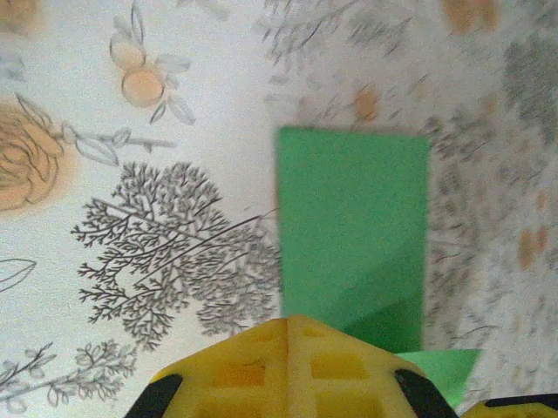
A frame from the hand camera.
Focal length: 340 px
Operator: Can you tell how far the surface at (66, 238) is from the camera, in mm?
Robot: I'd say 93 millimeters.
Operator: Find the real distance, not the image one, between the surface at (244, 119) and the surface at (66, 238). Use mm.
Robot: About 69 millimeters apart.
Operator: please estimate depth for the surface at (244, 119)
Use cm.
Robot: Somewhere near 12.5 centimeters.
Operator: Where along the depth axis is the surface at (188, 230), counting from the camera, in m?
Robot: About 0.114 meters.
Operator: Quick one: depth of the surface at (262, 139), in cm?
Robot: It's about 13.1 centimeters away.
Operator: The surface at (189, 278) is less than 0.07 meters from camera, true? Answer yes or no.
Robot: No
